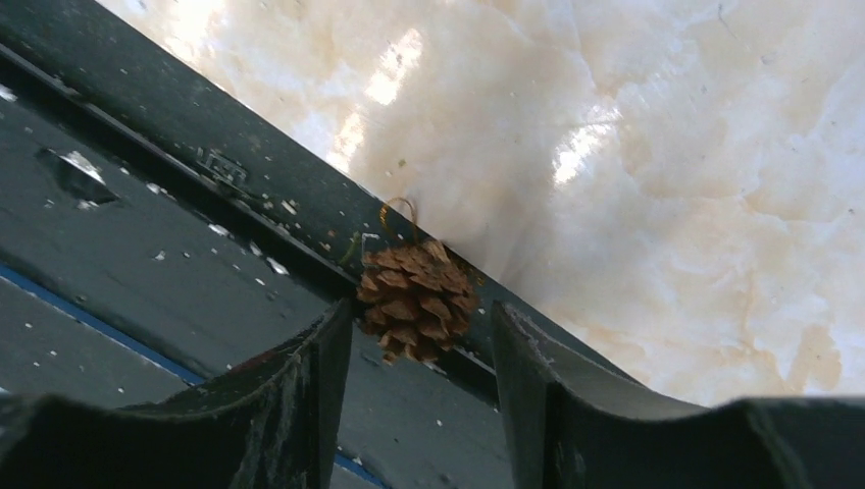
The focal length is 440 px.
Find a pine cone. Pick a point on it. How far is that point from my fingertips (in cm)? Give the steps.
Where the fingertips would meet: pixel (421, 308), depth ≈ 14.9 cm
Pine cone: pixel (415, 287), depth ≈ 13.2 cm
Ahead = object depth − fingertip depth = 13.2 − 14.9 = -1.7 cm
Right of the fingertips ≈ -0.1 cm
Down from the fingertips ≈ -0.8 cm
Total distance = √(ahead² + right² + down²) = √((-1.7)² + (-0.1)² + (-0.8)²) = 1.9 cm
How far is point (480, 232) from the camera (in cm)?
13.9
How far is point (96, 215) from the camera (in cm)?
14.4
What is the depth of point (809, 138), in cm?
11.9
